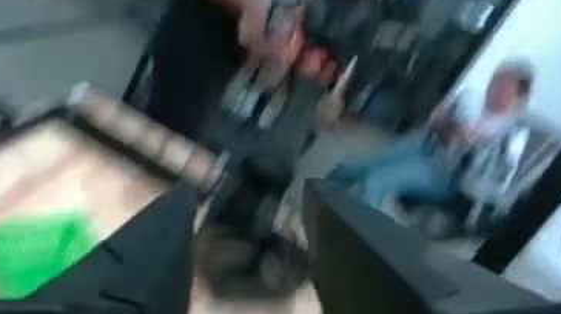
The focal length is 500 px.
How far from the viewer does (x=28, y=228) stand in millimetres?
512

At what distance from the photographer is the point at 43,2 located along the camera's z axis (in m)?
4.111

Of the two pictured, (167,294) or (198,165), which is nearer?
(167,294)

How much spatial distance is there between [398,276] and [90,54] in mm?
3956

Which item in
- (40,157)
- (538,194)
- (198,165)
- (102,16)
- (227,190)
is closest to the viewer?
(40,157)

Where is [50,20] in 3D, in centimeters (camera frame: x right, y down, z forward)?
(-189.6, -112.2, 381.2)

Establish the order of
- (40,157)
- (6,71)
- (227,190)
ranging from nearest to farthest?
(40,157)
(227,190)
(6,71)

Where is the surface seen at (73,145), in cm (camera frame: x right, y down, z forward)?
(-34.9, -1.8, 80.2)

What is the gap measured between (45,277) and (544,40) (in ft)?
12.189

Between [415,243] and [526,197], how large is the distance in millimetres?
784

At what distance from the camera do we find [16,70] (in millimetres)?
2820

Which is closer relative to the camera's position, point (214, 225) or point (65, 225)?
point (65, 225)

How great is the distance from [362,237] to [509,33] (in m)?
3.928

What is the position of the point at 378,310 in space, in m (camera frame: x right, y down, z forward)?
(0.014, 0.022, 0.076)

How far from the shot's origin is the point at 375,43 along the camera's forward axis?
61.0 cm

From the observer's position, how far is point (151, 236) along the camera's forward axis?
0.248ft

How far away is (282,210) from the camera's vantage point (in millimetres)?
921

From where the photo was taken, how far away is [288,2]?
2.049 feet

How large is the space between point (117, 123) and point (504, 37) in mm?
3322

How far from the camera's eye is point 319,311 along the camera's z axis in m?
0.791

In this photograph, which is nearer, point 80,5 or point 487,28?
point 487,28

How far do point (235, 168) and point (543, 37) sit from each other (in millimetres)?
3329

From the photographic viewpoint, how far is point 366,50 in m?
0.615
